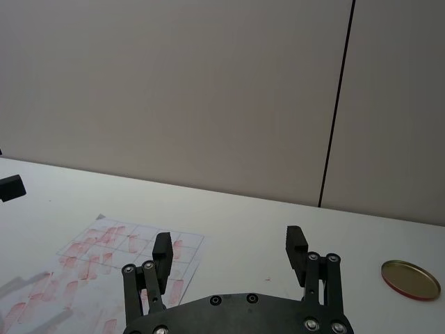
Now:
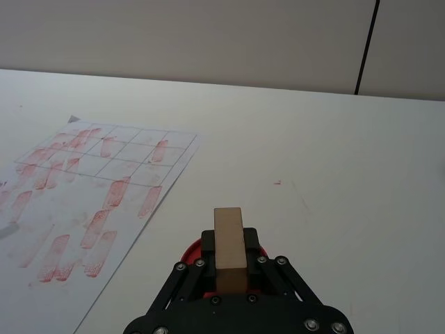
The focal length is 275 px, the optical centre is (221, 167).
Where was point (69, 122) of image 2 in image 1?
[96, 219]
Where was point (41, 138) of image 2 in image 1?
[75, 233]
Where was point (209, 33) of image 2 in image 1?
[212, 157]
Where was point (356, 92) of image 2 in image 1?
[319, 204]
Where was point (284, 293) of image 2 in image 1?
on the gripper
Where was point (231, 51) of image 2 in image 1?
[227, 170]
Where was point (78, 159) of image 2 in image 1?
[111, 254]
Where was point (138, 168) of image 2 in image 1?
hidden
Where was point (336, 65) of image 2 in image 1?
[304, 186]
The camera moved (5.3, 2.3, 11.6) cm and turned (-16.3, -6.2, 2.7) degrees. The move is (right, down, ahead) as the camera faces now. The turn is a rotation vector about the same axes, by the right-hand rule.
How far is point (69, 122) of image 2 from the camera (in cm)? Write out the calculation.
In image 1: (96, 219)
Lens distortion: small
Without the rotation = (96, 219) rotated by (16.3, 6.2, -2.7) degrees = (133, 144)
Parallax in x = 133 - 69 = 64 px
Pixels from centre = 133 - 221 = -88 px
Depth = (focal length · move right - pixels from centre · move ahead) / parallax = (275 · 5.3 - (-88) · 11.6) / 64 = (1457.5 - (-1020.8)) / 64 = 2478.3 / 64 = 38.7 cm
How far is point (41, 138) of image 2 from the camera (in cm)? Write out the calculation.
In image 1: (75, 233)
Lens distortion: small
Without the rotation = (75, 233) rotated by (16.3, 6.2, -2.7) degrees = (116, 158)
Parallax in x = 116 - 41 = 75 px
Pixels from centre = 116 - 221 = -105 px
Depth = (focal length · move right - pixels from centre · move ahead) / parallax = (275 · 5.3 - (-105) · 11.6) / 75 = (1457.5 - (-1218)) / 75 = 2675.5 / 75 = 35.7 cm
